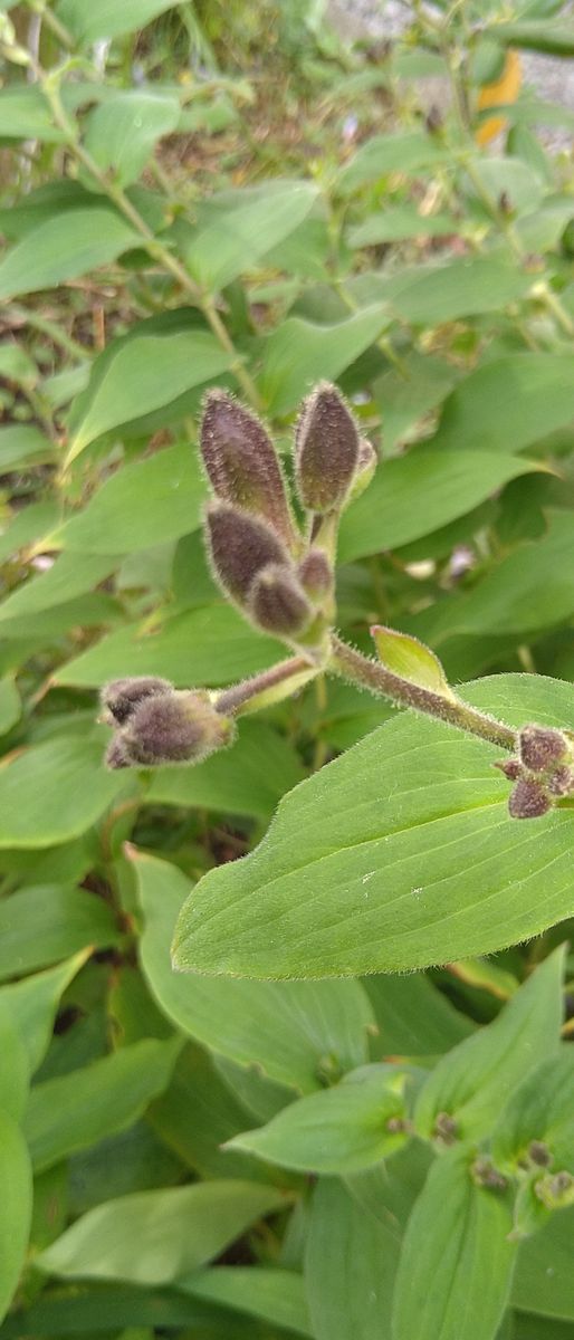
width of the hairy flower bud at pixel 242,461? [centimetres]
About 1.1 centimetres
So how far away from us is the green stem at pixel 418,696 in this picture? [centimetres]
About 21.0 centimetres
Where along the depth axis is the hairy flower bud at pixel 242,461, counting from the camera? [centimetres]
About 21.4 centimetres
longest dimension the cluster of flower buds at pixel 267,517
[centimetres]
About 4.0 centimetres
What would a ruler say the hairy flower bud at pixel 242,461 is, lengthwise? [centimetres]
About 2.7 centimetres
